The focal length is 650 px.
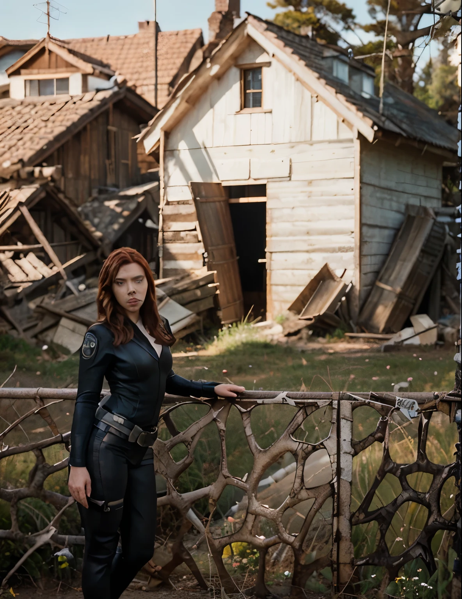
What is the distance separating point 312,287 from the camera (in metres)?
11.5

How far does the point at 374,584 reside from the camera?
307 centimetres

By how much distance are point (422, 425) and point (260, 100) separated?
32.9 feet

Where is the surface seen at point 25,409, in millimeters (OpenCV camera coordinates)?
(-1763, 945, 5555)

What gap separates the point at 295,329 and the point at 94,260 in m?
4.59

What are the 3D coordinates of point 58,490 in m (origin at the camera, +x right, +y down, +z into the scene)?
(-1.08, 1.19, 4.02)

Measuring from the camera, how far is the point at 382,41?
51.5 feet

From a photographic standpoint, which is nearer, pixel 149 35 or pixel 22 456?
pixel 22 456

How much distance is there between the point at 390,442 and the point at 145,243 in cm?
1181

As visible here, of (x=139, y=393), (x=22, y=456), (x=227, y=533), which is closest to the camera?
(x=139, y=393)

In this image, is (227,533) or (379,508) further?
(227,533)

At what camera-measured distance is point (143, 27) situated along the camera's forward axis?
37.1ft

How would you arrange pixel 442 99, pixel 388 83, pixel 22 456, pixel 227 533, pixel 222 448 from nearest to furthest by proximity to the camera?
pixel 222 448 < pixel 227 533 < pixel 22 456 < pixel 388 83 < pixel 442 99

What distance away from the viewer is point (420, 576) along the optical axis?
3.04 metres

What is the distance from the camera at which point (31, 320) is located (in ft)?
33.8

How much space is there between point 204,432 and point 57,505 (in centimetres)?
145

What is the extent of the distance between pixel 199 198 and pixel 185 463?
868 centimetres

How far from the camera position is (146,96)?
51.6 feet

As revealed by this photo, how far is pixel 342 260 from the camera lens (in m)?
11.4

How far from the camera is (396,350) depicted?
10.5m

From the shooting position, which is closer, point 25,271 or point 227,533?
point 227,533

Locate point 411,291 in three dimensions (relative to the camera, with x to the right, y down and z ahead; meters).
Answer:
(3.32, -0.15, 11.87)

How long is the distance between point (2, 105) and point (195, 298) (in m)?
4.54
